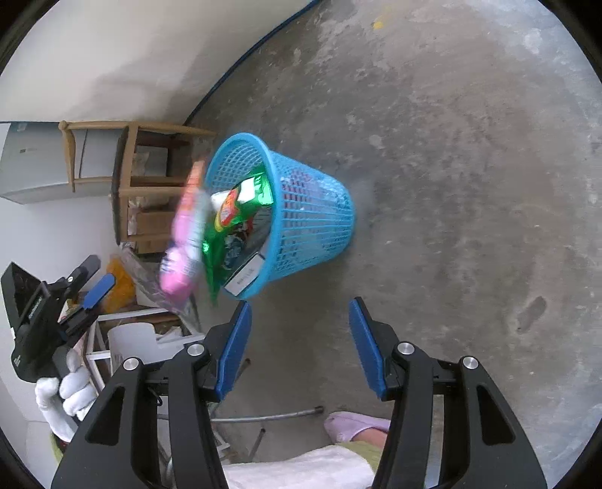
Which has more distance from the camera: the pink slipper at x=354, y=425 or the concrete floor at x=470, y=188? pink slipper
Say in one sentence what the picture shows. The picture shows your open gripper with blue pads facing a light blue basket of packaged items on a grey concrete floor.
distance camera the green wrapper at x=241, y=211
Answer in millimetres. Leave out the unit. 293
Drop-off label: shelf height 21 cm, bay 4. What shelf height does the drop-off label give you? 21 cm
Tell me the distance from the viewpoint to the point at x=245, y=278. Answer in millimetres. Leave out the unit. 300
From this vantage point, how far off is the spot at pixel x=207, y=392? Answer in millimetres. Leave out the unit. 61
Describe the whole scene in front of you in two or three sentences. A blue perforated basket holding a shiny green packet and other items is on a bare grey concrete floor, with a pink item at its opening. Wooden furniture stands near a pale wall on the left, where a white-gloved hand and another black gripper with blue pads can also be seen. Your own gripper's blue-padded jaws are at the bottom, with part of someone's foot in a pink slipper between them.
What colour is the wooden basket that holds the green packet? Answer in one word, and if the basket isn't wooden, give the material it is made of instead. Plastic
